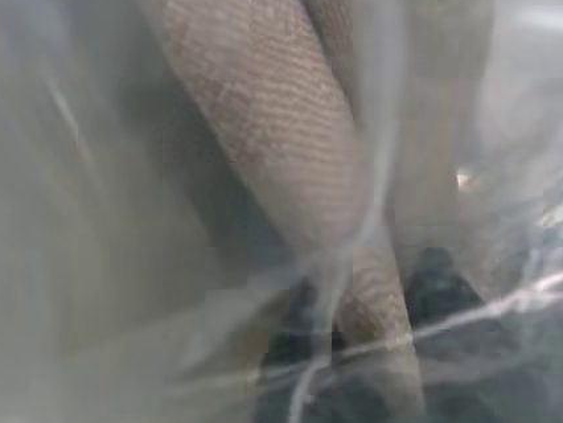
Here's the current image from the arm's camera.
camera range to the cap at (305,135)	3.1 inches
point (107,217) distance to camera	4.9 inches
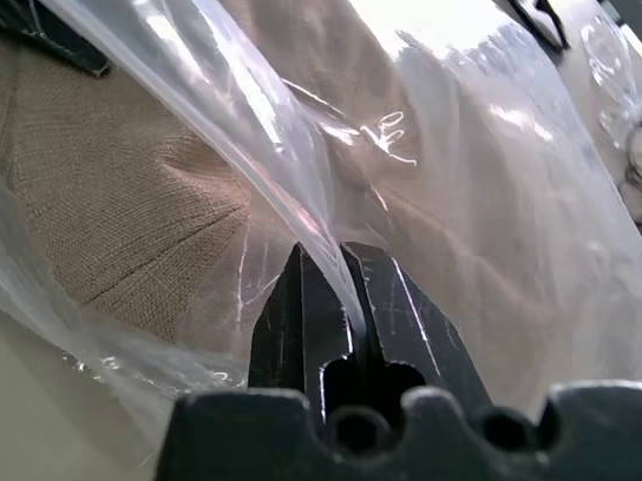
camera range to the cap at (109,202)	5.4 inches
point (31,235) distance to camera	5.0 inches
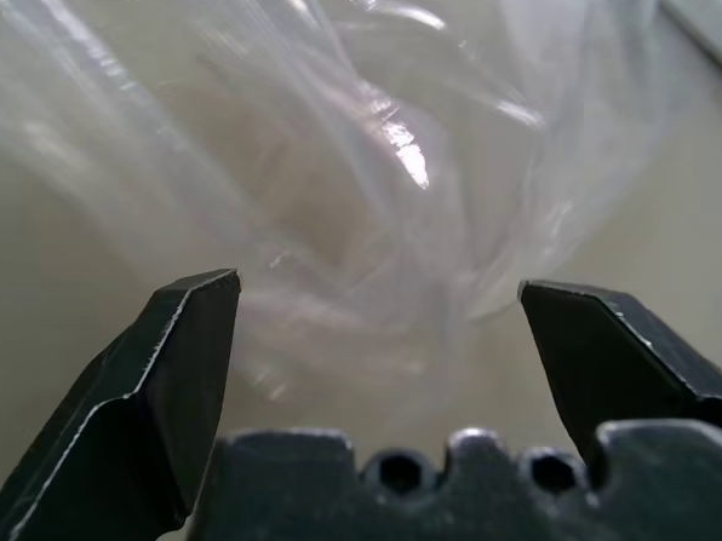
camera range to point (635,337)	2.7 inches
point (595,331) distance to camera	3.0 inches
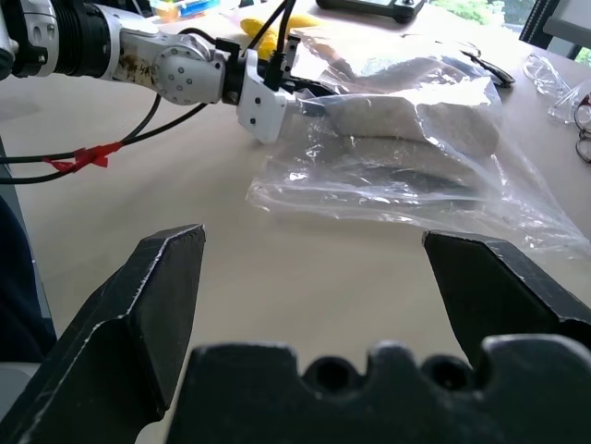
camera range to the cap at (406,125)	13.0 inches
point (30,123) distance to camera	15.7 inches
